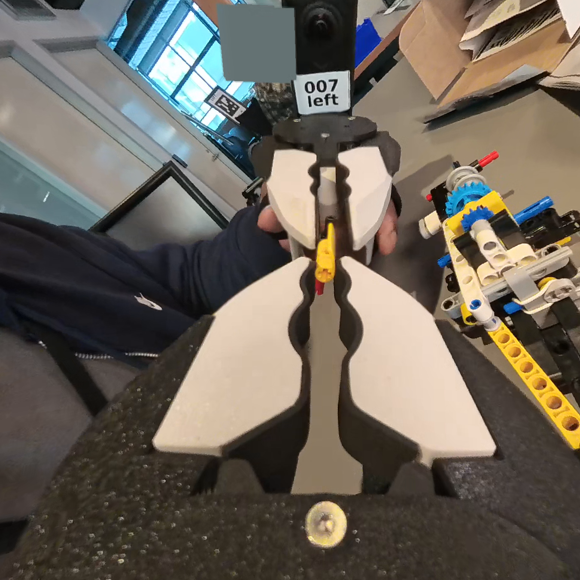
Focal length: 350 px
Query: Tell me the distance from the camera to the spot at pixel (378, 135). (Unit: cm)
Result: 23cm, roughly.
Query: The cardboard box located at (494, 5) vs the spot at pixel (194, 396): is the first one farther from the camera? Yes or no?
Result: Yes.
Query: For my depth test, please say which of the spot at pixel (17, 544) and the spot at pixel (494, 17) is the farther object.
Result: That's the spot at pixel (494, 17).
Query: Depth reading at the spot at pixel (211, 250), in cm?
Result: About 40cm.
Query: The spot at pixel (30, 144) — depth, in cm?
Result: About 246cm from the camera.
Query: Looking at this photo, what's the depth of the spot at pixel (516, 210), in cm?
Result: I'd say 20cm.
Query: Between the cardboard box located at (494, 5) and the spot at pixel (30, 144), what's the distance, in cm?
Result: approx 292cm
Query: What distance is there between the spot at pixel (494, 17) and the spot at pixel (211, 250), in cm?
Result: Somewhere around 39cm.
